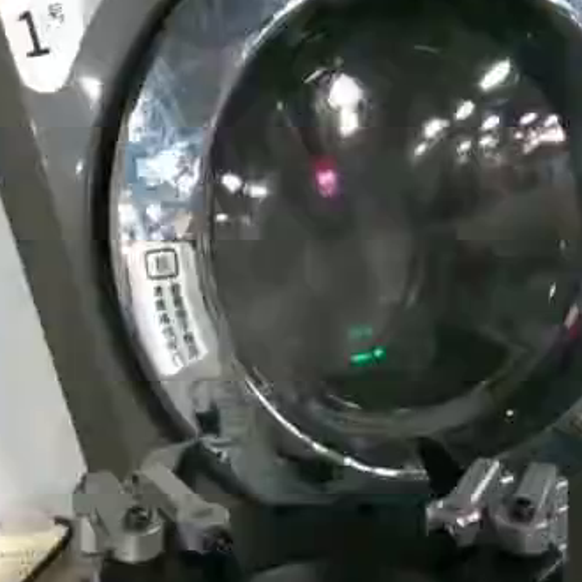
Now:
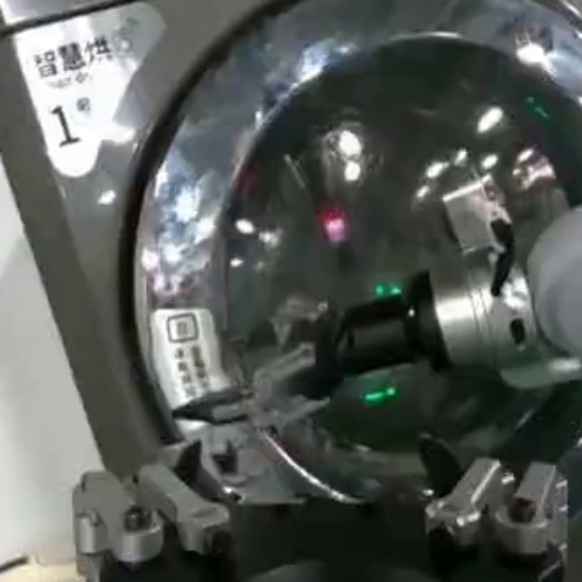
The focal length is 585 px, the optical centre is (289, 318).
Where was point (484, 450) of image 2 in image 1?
[473, 416]
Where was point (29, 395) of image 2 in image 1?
out of view
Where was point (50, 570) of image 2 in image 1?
[11, 540]
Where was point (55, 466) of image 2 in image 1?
[21, 429]
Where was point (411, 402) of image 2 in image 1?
[400, 363]
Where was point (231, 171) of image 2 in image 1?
[220, 97]
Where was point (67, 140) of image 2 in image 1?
[36, 50]
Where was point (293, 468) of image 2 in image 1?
[276, 424]
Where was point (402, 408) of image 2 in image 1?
[391, 368]
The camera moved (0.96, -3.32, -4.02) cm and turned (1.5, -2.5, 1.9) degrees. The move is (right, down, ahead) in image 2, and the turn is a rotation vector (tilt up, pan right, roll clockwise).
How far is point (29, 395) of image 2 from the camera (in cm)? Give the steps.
In image 1: out of view, so can't triangulate
Depth ≈ 127.6 cm
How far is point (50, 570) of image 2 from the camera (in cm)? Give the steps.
In image 1: (11, 540)
Lens distortion: small
Corrected for the turn = (11, 540) rotated by (-1.5, 2.5, -1.9) degrees = (47, 562)
Parallax in y = 562 - 570 = -8 px, too small to triangulate
Depth ≈ 125.9 cm
